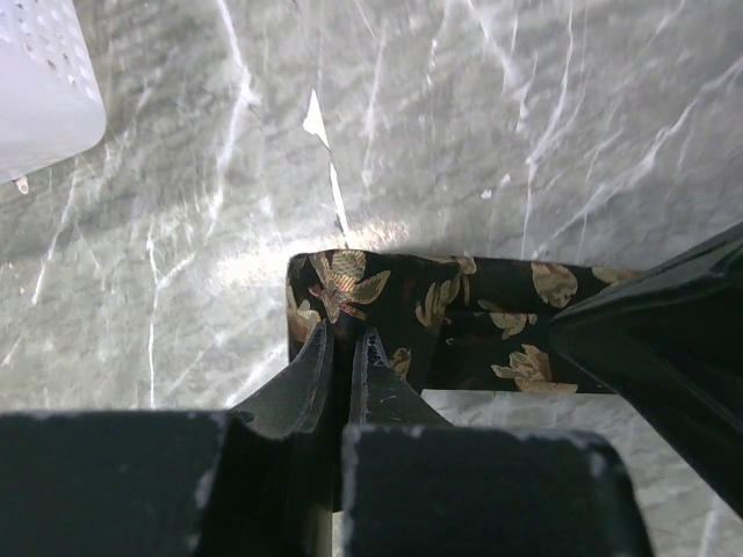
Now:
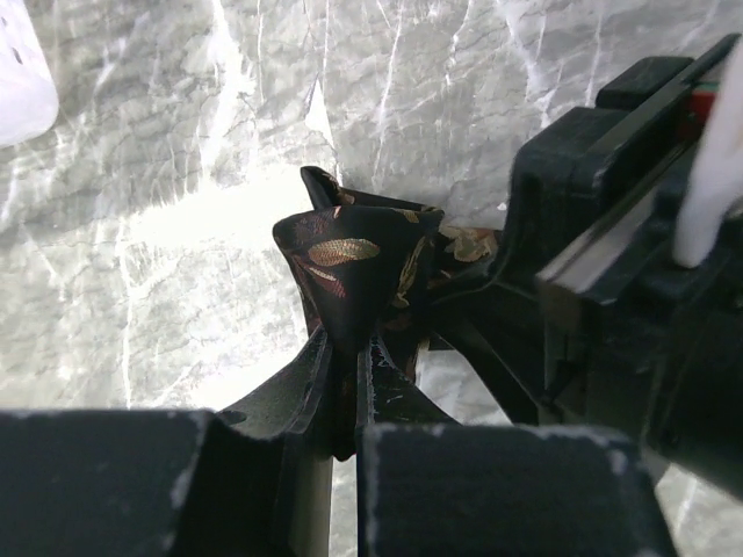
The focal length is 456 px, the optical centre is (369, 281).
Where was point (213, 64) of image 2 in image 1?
[227, 83]
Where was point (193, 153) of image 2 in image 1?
[210, 159]
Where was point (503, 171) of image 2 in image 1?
[485, 160]
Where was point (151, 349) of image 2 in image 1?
[172, 334]
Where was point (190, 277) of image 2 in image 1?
[206, 268]
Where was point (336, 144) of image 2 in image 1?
[330, 144]
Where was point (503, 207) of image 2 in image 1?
[486, 194]
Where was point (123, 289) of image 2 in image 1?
[151, 279]
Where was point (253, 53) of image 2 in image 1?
[260, 71]
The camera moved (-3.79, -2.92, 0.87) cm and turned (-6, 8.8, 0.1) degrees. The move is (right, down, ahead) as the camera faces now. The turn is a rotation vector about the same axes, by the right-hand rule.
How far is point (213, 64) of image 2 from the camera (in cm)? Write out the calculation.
Match in image 1: (227, 83)
Lens distortion: small
With the camera's turn undone = (227, 83) rotated by (6, -8.8, -0.1) degrees = (134, 8)
Shift in x = 134 - 213 = -79 px
Pixels from centre = 134 - 369 = -235 px
Depth = (focal length * move right - pixels from centre * move ahead) / shift = (456 * (-3.79) - (-235) * 0.87) / (-79) = (-1728.24 - (-204.45)) / (-79) = -1523.79 / (-79) = 19.3 cm
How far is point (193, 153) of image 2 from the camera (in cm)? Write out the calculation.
Match in image 1: (210, 159)
Lens distortion: small
With the camera's turn undone = (210, 159) rotated by (6, -8.8, -0.1) degrees = (118, 96)
Shift in x = 118 - 193 = -75 px
Pixels from centre = 118 - 369 = -251 px
Depth = (focal length * move right - pixels from centre * move ahead) / shift = (456 * (-3.79) - (-251) * 0.87) / (-75) = (-1728.24 - (-218.37)) / (-75) = -1509.87 / (-75) = 20.1 cm
